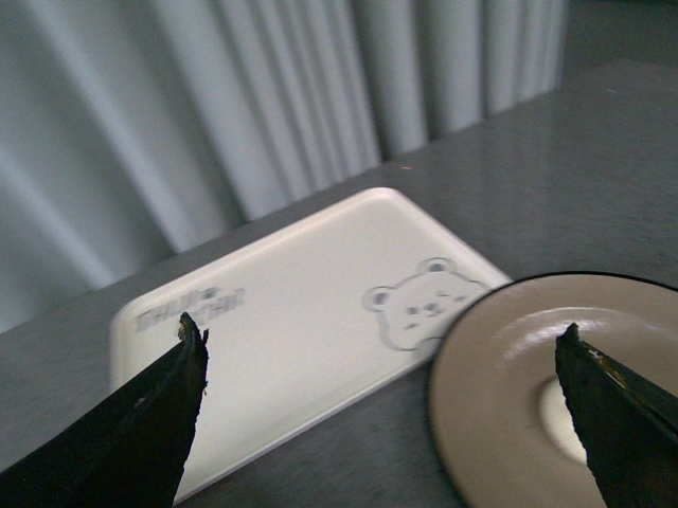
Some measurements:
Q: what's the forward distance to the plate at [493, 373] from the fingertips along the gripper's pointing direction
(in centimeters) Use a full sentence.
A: Looking down the gripper's axis, the fingertips are behind the plate at [493, 373] by 14.6 cm.
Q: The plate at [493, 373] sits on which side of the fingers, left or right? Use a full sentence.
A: Aligning the TCP with the plate at [493, 373] requires a shift to the right.
